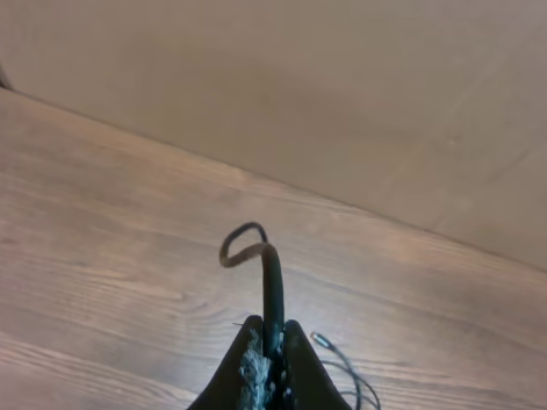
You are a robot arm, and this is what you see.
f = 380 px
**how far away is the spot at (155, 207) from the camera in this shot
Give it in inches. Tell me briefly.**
About 25.1in.

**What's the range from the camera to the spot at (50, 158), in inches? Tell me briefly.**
About 25.1in from the camera.

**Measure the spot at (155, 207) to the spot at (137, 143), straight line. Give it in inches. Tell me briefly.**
That's roughly 5.4in.

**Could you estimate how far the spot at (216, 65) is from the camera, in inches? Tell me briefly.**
The spot at (216, 65) sits about 21.0in away.

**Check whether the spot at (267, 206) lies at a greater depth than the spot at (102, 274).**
Yes.

